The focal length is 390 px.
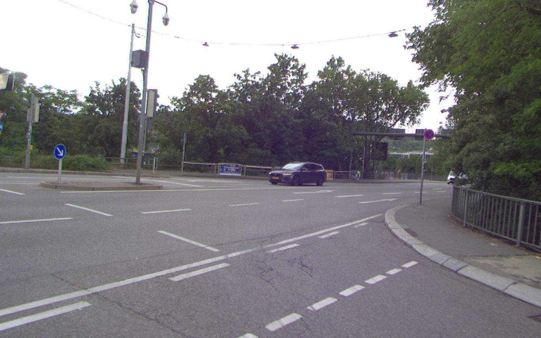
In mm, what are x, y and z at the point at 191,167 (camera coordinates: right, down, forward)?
(-6787, -118, 34238)

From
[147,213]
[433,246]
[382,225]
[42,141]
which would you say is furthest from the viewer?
[42,141]

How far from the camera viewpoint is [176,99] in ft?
130

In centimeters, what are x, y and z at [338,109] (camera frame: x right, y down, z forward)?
(922, -776, 5184)

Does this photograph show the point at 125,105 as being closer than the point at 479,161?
No

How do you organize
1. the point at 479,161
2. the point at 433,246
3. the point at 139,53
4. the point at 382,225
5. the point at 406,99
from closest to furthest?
the point at 433,246
the point at 479,161
the point at 382,225
the point at 139,53
the point at 406,99

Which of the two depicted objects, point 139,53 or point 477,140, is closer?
point 477,140

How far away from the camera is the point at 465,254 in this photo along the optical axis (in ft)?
22.5

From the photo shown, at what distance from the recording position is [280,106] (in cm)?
4296

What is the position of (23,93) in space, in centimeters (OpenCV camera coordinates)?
(-2215, -660, 3668)

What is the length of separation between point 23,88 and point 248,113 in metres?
19.9

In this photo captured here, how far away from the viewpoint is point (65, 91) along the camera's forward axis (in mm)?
40781

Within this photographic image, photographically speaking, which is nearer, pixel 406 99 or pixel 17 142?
pixel 17 142

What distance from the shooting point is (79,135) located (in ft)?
112

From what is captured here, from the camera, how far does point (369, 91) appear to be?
46.0 m

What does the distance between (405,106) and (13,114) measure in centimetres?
3974

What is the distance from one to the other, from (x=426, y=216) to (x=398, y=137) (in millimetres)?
33972

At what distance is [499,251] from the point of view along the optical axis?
285 inches

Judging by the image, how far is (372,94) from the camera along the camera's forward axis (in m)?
46.9

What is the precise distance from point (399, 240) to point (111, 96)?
3124cm

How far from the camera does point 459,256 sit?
6634 mm

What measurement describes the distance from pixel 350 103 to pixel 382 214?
32197 mm

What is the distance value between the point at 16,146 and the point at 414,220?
30970mm
